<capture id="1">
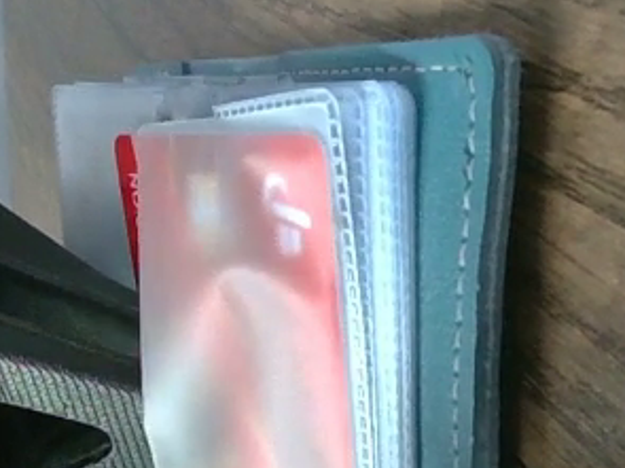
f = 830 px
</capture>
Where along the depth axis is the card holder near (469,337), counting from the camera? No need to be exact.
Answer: around 9 cm
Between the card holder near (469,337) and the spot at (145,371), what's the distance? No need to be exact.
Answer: around 6 cm
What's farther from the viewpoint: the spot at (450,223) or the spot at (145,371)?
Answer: the spot at (145,371)
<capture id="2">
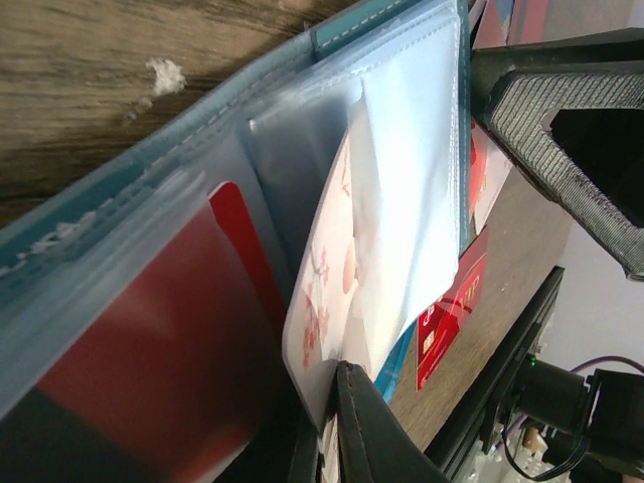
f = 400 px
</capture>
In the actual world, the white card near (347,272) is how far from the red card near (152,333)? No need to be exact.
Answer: around 5 cm
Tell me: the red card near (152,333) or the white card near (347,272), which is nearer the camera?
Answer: the red card
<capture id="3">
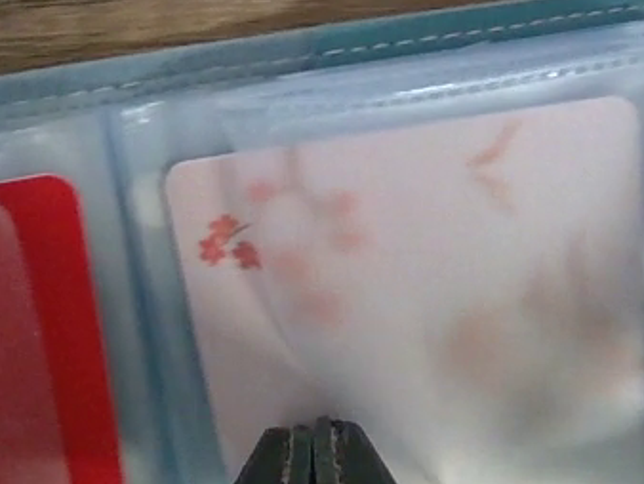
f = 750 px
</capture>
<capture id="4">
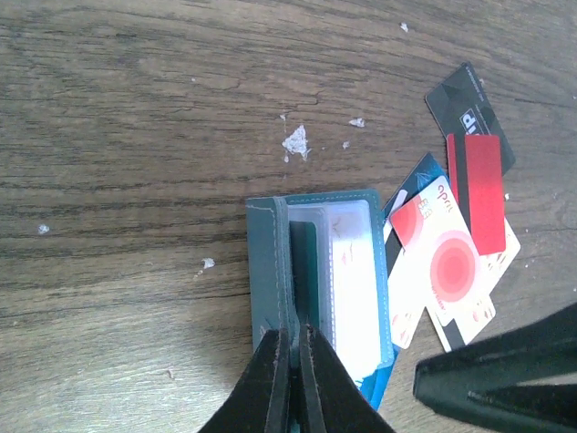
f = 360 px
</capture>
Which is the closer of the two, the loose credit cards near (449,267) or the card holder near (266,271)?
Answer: the card holder
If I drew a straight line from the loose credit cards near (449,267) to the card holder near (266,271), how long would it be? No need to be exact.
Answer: around 17 cm
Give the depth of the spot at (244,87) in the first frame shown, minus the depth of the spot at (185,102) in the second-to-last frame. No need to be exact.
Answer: 4 cm
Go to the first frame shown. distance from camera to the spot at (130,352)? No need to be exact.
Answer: around 14 cm
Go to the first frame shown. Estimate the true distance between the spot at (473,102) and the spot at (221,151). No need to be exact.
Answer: around 4 cm
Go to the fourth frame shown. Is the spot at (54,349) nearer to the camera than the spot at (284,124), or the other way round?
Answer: the spot at (54,349)
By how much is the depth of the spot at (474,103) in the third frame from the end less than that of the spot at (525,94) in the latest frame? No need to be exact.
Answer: 14 cm
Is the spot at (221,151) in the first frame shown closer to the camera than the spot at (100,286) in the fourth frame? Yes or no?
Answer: yes
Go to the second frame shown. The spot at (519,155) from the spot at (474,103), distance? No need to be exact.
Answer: around 3 cm
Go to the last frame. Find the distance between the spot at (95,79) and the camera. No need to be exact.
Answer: around 15 cm
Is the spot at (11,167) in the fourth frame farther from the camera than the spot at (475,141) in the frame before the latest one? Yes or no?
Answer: yes
